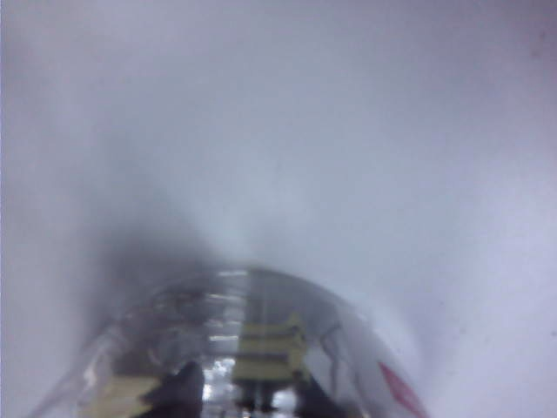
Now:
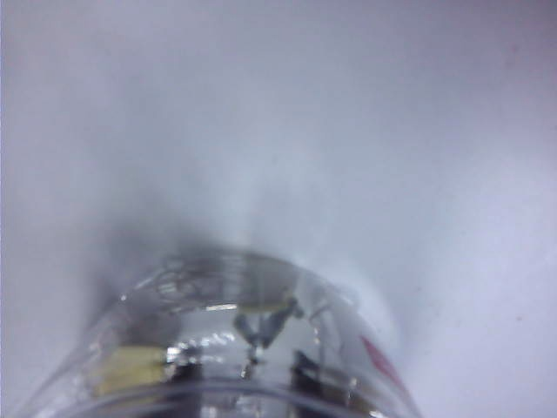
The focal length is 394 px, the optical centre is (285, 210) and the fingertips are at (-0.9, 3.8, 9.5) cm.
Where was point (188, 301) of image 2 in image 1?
[186, 324]
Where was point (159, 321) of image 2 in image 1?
[157, 347]
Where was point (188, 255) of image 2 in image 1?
[184, 272]
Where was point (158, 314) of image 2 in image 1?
[156, 338]
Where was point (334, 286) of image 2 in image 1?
[346, 301]
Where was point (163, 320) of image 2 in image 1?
[161, 345]
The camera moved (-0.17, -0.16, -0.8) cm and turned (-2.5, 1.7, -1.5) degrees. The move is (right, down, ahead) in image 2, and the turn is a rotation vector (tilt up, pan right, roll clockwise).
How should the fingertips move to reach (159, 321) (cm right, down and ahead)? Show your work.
Match in image 1: (157, 347)
Lens distortion: small
Without the rotation = (157, 347) rotated by (2.5, -1.7, 1.5) degrees = (143, 326)
Disparity in x = 143 - 159 = -16 px
Pixels from centre = 143 - 285 = -142 px
Depth = (focal length × move right - pixels from centre × move ahead) / disparity = (394 × (-0.17) - (-142) × (-0.8)) / (-16) = (-66.98 - 113.6) / (-16) = -180.58 / (-16) = 11.3 cm
Right of the camera = (x - centre x) × depth / focal length = (159 - 285) × 11.3 / 394 = -3.6 cm
Down from the camera = (y - centre y) × depth / focal length = (321 - 210) × 11.3 / 394 = 3.2 cm
Offset = (right, down, depth) - fingertips = (-3.6, 3.2, 11.3) - (-0.9, 3.8, 9.5) = (-2.7, -0.6, 1.8) cm
Between the fingers? no
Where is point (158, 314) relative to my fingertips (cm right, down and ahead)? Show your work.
Match in image 1: (156, 338)
Lens distortion: small
Without the rotation = (156, 338) rotated by (2.5, -1.7, 1.5) degrees = (142, 317)
Disparity in x = 142 - 158 = -16 px
Pixels from centre = 142 - 285 = -143 px
Depth = (focal length × move right - pixels from centre × move ahead) / disparity = (394 × (-0.17) - (-143) × (-0.8)) / (-16) = (-66.98 - 114.4) / (-16) = -181.38 / (-16) = 11.3 cm
Right of the camera = (x - centre x) × depth / focal length = (158 - 285) × 11.3 / 394 = -3.6 cm
Down from the camera = (y - centre y) × depth / focal length = (314 - 210) × 11.3 / 394 = 3.0 cm
Offset = (right, down, depth) - fingertips = (-3.6, 3.0, 11.3) - (-0.9, 3.8, 9.5) = (-2.7, -0.8, 1.8) cm
Between the fingers? no
